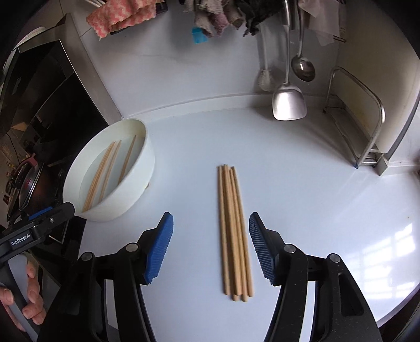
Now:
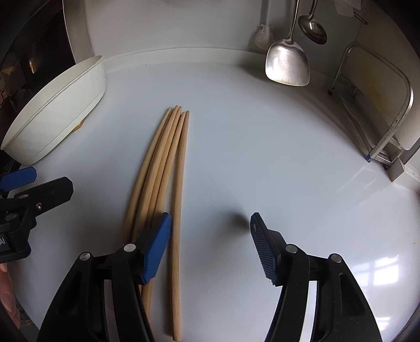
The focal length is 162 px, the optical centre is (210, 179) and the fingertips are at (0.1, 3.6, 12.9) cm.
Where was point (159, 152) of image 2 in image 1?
[229, 205]
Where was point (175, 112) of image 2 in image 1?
[226, 171]
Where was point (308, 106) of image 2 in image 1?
[307, 136]
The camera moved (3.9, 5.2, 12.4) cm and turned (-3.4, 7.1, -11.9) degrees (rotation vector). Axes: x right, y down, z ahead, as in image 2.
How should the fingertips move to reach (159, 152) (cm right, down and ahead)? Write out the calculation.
Match in image 1: (229, 205)
Lens distortion: small
Corrected for the turn = (229, 205) rotated by (3.4, -7.1, 11.9) degrees = (204, 196)
Disparity in x = 204 - 159 = 45 px
Pixels from centre = 204 - 210 = -6 px
Depth = (focal length * move right - pixels from centre * move ahead) / disparity = (162 * 3.9 - (-6) * 12.4) / 45 = (631.8 - (-74.4)) / 45 = 706.2 / 45 = 15.7 cm
Right of the camera ≈ -5.2 cm
Down from the camera ≈ -2.7 cm
From the fingertips = (right, down, depth) - fingertips = (-5.2, -2.7, 15.7) - (0.1, 3.6, 12.9) = (-5.3, -6.3, 2.8) cm
Between the fingers? no
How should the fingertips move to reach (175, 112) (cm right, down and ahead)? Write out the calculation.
Match in image 1: (226, 171)
Lens distortion: too large to triangulate
Estimated depth ≈ 18.5 cm
Right of the camera ≈ -4.3 cm
Down from the camera ≈ -8.2 cm
From the fingertips = (right, down, depth) - fingertips = (-4.3, -8.2, 18.5) - (0.1, 3.6, 12.9) = (-4.4, -11.8, 5.6) cm
Between the fingers? no
